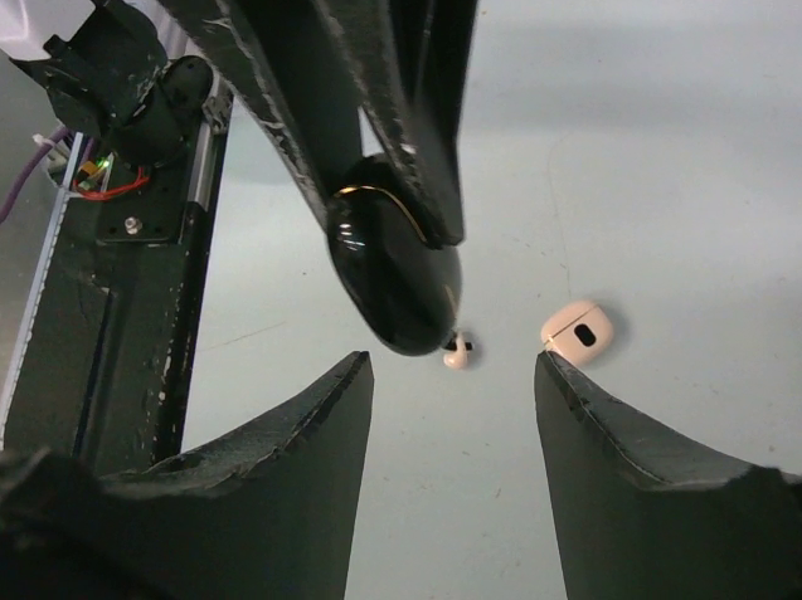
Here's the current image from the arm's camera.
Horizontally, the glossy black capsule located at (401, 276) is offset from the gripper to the left.
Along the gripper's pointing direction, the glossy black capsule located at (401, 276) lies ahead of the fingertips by 0.008 meters.
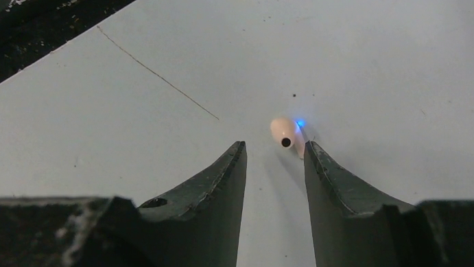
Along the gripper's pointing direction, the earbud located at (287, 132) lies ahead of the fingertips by 0.020 meters.
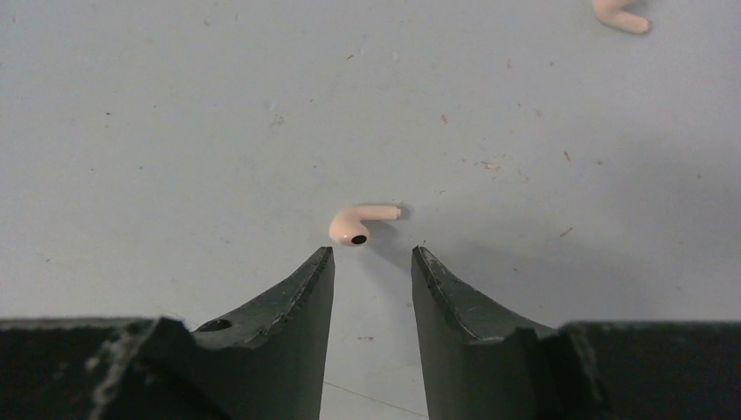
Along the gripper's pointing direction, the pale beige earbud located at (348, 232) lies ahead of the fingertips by 0.015 meters.
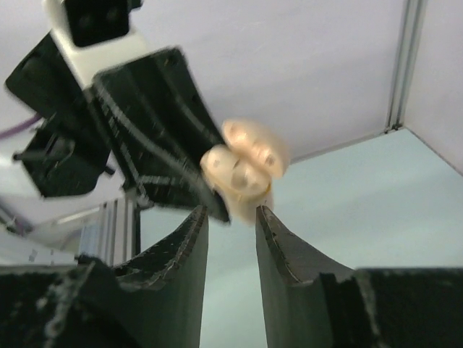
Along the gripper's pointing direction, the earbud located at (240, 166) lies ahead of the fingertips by 0.027 meters.
